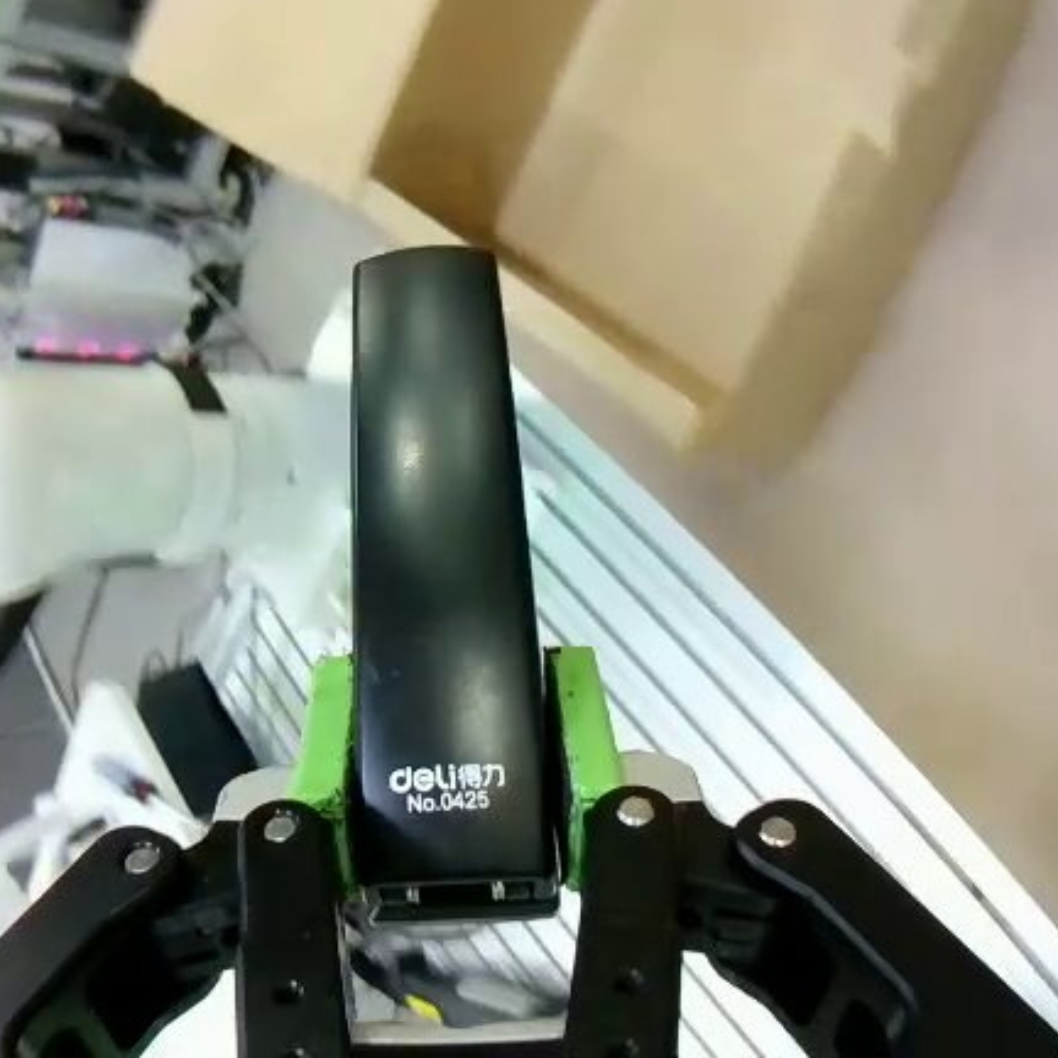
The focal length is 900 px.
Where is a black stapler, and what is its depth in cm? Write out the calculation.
Location: (427, 495)
Endpoints: (354, 587), (533, 582)
Apparent size = √((533 − 354)² + (587 − 582)²) = 179 px
Real size ≈ 2.7 cm
Distance from the camera = focal length × real size / apparent size = 900 × 2.7 / 179 = 13.6 cm
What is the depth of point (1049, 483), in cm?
24.1
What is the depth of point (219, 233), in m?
2.11
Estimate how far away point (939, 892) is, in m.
0.27
